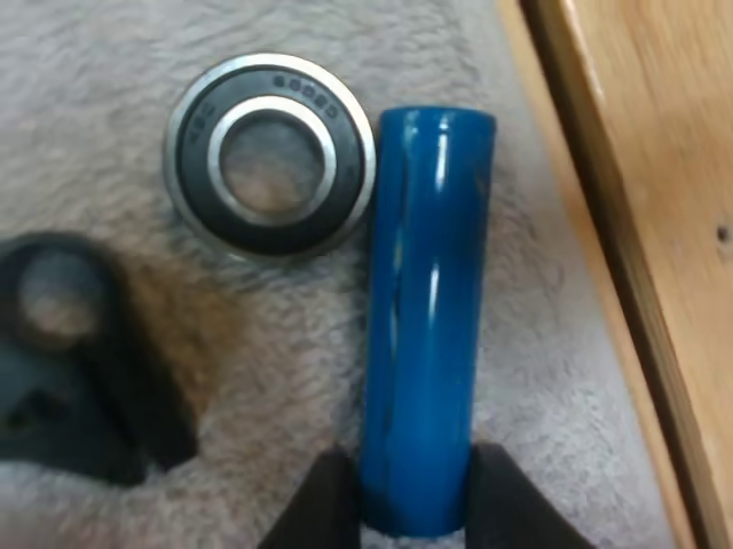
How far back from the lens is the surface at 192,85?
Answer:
The depth is 4in.
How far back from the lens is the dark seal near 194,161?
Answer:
The depth is 4in.
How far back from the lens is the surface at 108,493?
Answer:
The depth is 4in.
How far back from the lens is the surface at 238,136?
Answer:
The depth is 4in.
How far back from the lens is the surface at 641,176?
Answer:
The depth is 5in.
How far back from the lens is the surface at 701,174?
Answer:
The depth is 5in.
